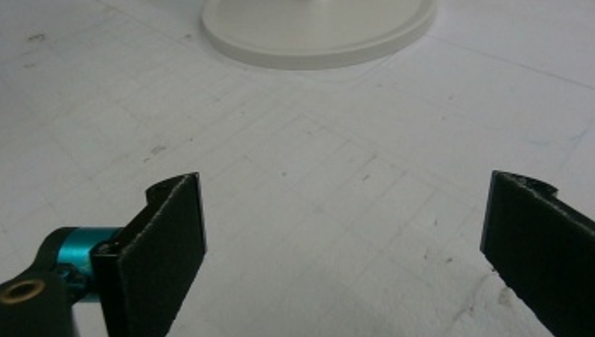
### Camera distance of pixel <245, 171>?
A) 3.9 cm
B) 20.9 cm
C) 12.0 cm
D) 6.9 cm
B)

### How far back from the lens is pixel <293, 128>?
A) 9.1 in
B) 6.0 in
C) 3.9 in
A)

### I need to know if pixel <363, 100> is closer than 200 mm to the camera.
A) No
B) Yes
A)

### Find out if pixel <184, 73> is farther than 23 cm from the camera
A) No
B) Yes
B)

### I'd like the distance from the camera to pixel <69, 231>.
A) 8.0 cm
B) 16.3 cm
A)

